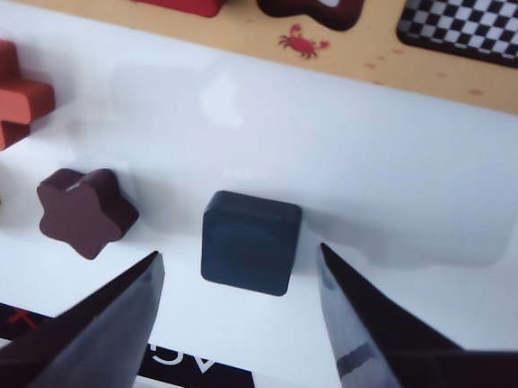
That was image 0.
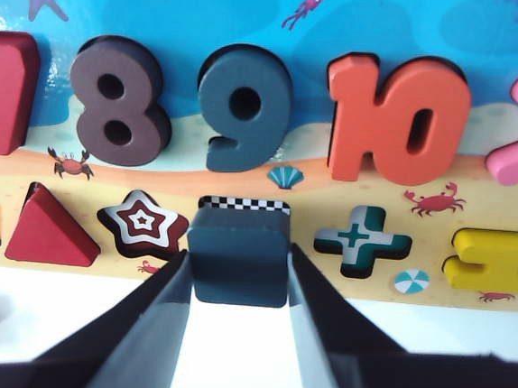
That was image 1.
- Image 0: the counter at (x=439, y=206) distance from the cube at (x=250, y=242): 6.2 cm
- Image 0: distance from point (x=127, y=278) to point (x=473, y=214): 10.7 cm
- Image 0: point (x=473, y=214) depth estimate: 12.9 cm
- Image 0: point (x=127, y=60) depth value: 12.6 cm
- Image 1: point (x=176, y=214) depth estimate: 15.9 cm
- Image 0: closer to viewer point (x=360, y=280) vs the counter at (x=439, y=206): point (x=360, y=280)
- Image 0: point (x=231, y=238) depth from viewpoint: 13.8 cm
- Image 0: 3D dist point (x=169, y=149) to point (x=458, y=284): 11.1 cm
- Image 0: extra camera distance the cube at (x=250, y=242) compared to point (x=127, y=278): 2.1 cm
